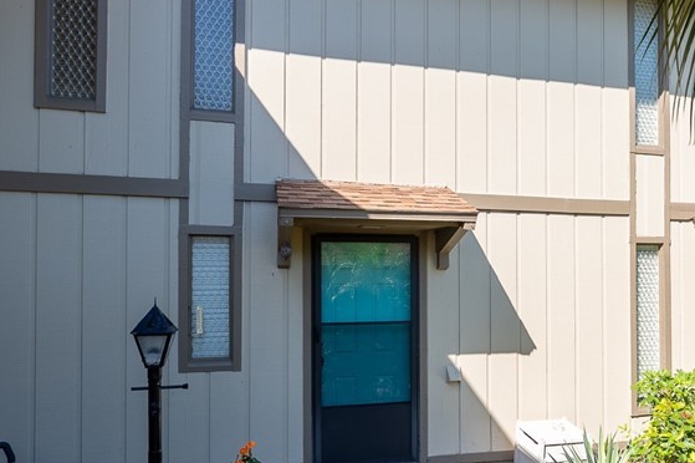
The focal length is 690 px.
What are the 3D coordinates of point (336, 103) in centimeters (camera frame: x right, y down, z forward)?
(-7, -114, 622)

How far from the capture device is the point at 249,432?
19.7 ft

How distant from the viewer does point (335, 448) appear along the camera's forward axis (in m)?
6.23

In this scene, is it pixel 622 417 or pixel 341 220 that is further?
pixel 622 417

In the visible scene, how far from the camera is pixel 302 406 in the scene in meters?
6.10

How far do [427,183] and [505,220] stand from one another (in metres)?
0.86

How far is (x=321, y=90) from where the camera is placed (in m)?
6.19

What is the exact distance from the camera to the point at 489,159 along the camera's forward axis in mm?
6484

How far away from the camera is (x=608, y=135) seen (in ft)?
22.0

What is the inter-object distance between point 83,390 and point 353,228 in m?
2.41

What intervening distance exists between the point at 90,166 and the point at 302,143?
1.66m

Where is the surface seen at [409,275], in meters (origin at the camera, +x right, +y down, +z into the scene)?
(0.60, 0.41, 6.42)

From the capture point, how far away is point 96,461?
19.2ft

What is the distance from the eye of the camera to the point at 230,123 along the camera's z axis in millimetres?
6047

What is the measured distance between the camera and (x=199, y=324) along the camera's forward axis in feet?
19.7

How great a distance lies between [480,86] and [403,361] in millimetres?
2694

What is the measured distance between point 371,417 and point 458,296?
1.33 metres

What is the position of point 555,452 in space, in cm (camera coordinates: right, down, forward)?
(172, 182, 556)

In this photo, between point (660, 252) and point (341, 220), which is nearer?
point (341, 220)

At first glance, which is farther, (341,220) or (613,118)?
(613,118)

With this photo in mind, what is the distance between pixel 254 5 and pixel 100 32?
1227 millimetres
